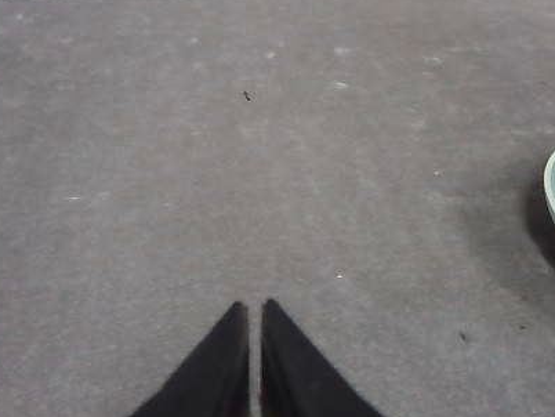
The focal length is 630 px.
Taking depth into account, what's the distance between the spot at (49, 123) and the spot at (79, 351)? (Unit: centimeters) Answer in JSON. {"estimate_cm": 21.4}
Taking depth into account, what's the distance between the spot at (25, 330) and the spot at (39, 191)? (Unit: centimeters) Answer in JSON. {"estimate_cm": 11.1}
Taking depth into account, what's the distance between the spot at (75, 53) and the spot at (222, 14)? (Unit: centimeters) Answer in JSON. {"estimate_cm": 16.1}
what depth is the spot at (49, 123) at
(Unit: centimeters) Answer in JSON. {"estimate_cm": 43.0}
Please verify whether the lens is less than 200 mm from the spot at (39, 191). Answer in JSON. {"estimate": false}
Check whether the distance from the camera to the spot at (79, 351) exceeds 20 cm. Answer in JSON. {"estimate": true}
